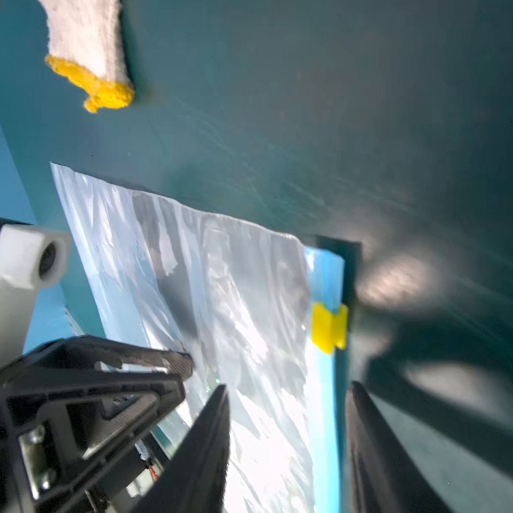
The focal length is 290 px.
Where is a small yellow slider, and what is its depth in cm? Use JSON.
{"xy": [329, 325], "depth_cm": 9.2}
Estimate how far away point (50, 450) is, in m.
0.14
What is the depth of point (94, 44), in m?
0.12
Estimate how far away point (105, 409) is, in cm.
15.5
